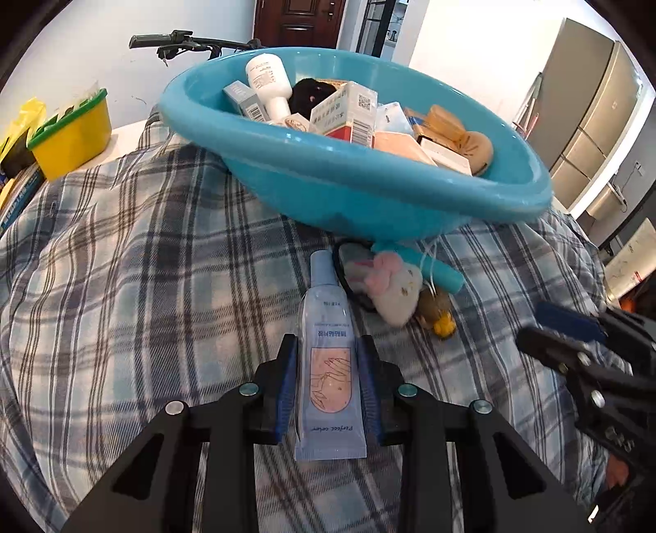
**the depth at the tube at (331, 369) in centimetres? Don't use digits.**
Eleven centimetres

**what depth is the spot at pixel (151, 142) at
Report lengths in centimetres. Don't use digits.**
Twenty-two centimetres

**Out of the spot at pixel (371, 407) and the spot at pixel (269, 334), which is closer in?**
The spot at pixel (371, 407)

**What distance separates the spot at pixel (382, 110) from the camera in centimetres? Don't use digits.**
Twenty-two centimetres

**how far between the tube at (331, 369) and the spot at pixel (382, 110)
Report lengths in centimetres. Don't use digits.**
Twenty-five centimetres

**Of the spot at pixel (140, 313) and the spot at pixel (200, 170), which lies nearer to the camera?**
The spot at pixel (140, 313)

